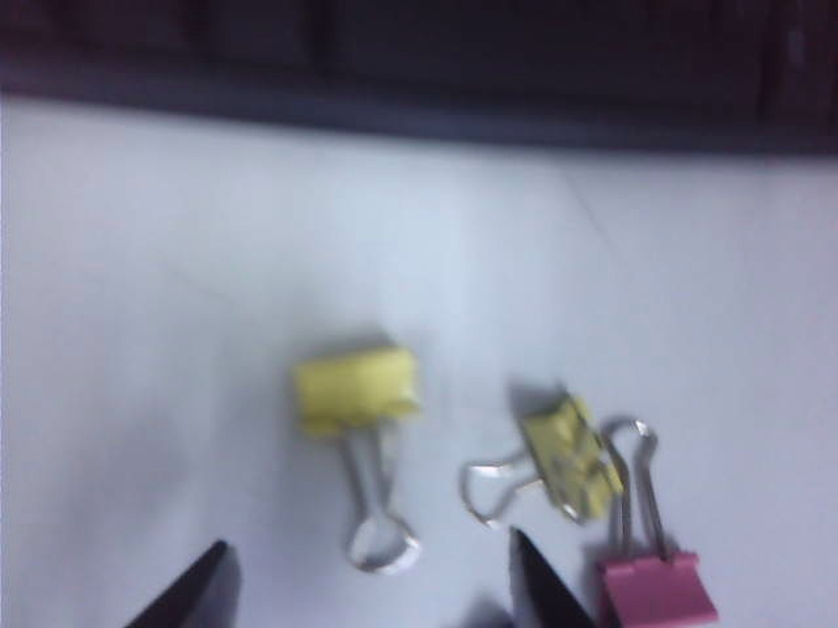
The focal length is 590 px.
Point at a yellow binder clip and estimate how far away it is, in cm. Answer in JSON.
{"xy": [356, 393], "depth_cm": 12.4}
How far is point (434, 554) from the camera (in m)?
0.13
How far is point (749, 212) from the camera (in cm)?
16.7
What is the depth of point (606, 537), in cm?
14.1
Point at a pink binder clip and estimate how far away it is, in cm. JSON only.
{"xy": [656, 592], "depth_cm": 13.8}
